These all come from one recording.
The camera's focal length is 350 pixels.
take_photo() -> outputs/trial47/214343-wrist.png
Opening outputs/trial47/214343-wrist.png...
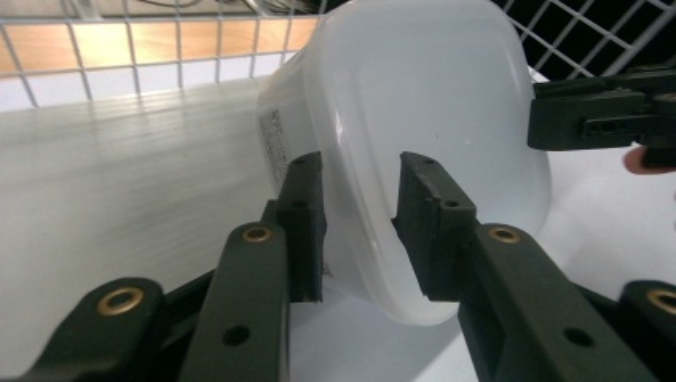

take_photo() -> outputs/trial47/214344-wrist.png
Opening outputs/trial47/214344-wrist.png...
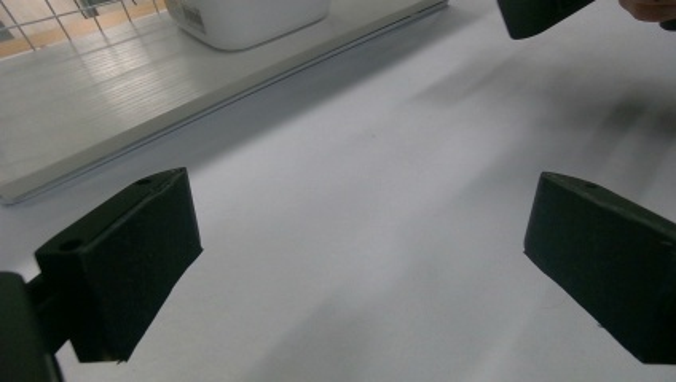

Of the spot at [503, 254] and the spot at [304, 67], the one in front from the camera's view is the spot at [503, 254].
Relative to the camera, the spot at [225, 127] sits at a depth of 22.7 centimetres.
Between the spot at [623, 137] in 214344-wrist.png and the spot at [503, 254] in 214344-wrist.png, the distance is 13.4 centimetres.
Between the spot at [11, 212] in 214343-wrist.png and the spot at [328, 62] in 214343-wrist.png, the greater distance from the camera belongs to the spot at [11, 212] in 214343-wrist.png.
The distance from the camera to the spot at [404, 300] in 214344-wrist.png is 14.8 centimetres.
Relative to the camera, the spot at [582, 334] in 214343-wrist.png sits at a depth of 5.1 centimetres.
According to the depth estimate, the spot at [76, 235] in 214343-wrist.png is 14.5 centimetres from the camera.
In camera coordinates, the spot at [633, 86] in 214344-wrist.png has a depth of 25.7 centimetres.
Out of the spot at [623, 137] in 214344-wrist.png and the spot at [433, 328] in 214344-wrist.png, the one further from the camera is the spot at [623, 137] in 214344-wrist.png.
